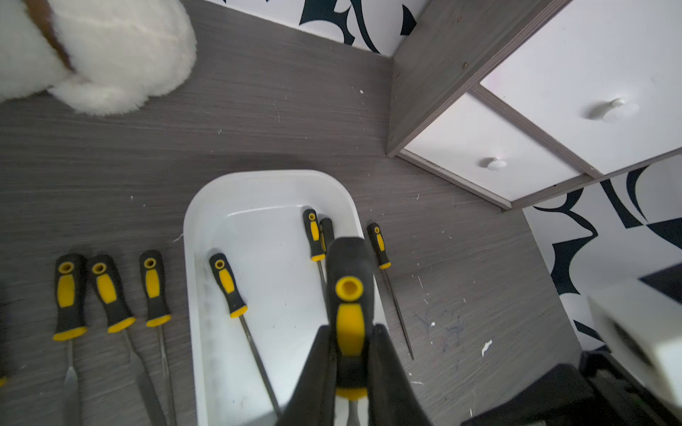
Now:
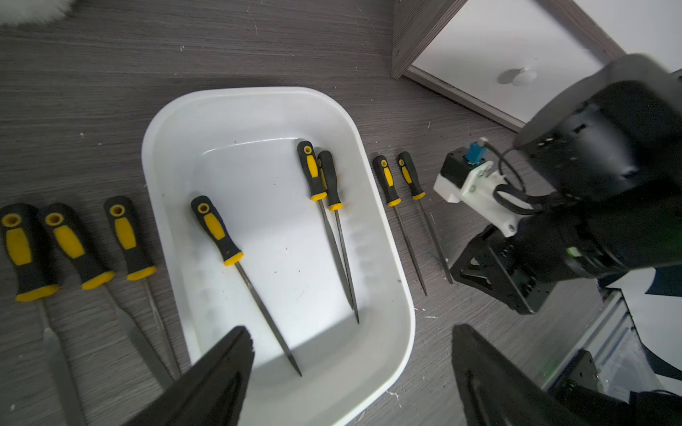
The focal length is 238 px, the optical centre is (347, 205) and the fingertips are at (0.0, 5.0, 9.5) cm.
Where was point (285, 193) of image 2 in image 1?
[289, 253]
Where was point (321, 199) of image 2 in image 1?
[320, 260]
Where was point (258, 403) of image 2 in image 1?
out of view
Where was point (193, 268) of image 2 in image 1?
[204, 318]
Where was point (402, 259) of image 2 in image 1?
[390, 321]
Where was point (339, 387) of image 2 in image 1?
out of view
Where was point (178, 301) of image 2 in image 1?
[193, 349]
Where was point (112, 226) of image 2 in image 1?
[142, 276]
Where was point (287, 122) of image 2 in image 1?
[298, 194]
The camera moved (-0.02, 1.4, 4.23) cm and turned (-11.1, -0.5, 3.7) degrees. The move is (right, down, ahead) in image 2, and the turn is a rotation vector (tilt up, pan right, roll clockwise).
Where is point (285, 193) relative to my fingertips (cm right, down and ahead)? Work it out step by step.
Same point in image 1: (289, 253)
Lens distortion: small, but non-square pixels can throw off triangulation
Depth: about 24.5 cm
Right of the camera = (x - centre x) * depth / focal length = (285 - 347) * 24.5 / 238 = -6.4 cm
Down from the camera = (y - centre y) * depth / focal length = (193 - 205) * 24.5 / 238 = -1.2 cm
From the fingertips = (right, down, depth) - fingertips = (-6.4, -1.2, 24.5) - (0.0, 5.0, 9.5) = (-6.4, -6.2, 15.0) cm
Would the fingertips close on that exact spot? no
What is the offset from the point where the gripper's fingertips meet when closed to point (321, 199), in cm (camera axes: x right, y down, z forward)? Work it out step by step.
Same point in image 1: (320, 260)
Lens distortion: small, but non-square pixels can throw off triangulation
Depth: about 25.5 cm
Right of the camera = (x - centre x) * depth / focal length = (321 - 347) * 25.5 / 238 = -2.8 cm
Down from the camera = (y - centre y) * depth / focal length = (199 - 205) * 25.5 / 238 = -0.6 cm
From the fingertips = (right, down, depth) - fingertips = (-2.8, -0.6, 25.5) - (0.0, 5.0, 9.5) = (-2.8, -5.6, 16.0) cm
Would the fingertips close on that exact spot? no
